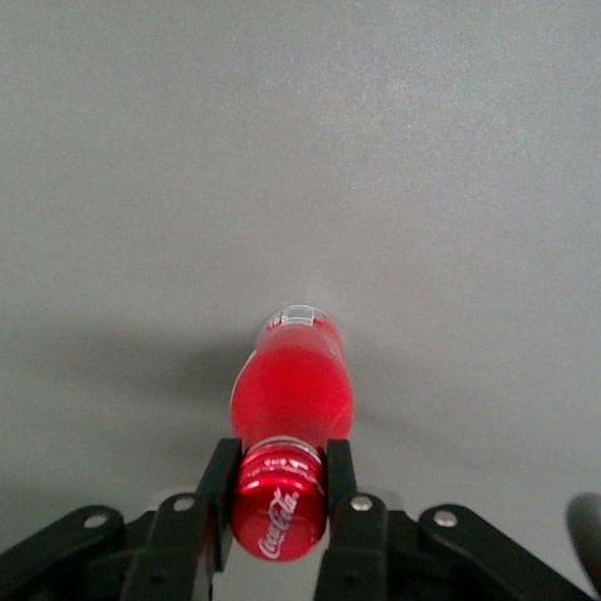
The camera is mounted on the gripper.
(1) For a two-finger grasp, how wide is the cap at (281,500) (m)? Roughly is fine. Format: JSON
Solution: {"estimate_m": 0.02}
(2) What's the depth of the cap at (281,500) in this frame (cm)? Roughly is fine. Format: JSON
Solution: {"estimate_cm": 12}
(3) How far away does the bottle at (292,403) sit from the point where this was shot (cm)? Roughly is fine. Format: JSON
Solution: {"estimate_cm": 16}
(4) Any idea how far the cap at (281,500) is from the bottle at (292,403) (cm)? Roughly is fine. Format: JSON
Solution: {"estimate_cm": 4}
